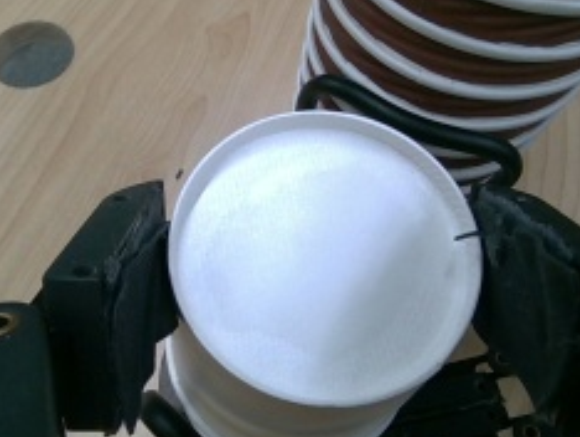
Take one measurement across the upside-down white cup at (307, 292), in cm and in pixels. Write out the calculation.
True span ≈ 5.2 cm
Opposite edges: (172, 287), (476, 300)
Apparent span = sqrt((476 - 172)^2 + (300 - 287)^2) = 304 px
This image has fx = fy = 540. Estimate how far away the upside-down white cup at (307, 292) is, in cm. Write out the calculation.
Distance from the camera = focal length * true span / apparent span = 540 * 5.2 / 304 = 9.2 cm
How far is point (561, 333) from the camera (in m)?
0.07
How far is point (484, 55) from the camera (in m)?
0.13
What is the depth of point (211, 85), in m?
0.31
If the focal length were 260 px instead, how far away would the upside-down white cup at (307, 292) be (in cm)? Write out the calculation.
Distance from the camera = focal length * true span / apparent span = 260 * 5.2 / 304 = 4.4 cm
